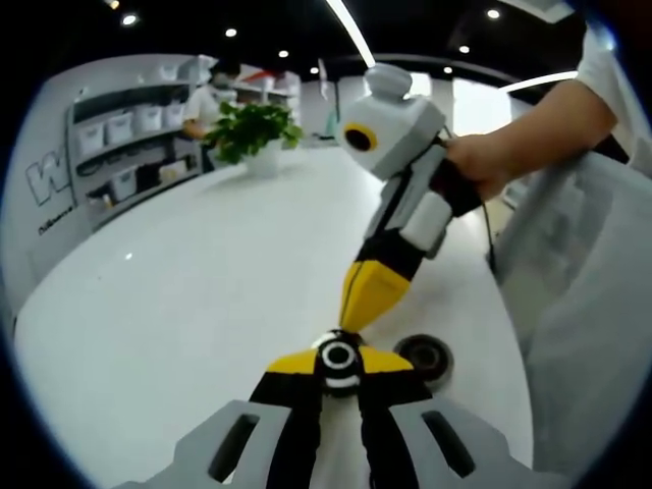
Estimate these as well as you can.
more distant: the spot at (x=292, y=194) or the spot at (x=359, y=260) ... spot at (x=292, y=194)
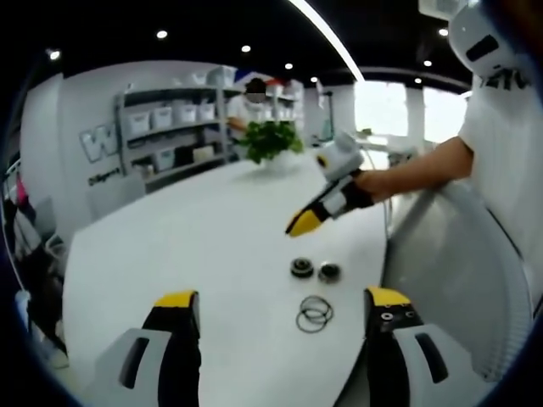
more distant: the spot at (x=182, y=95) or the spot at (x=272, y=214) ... spot at (x=182, y=95)
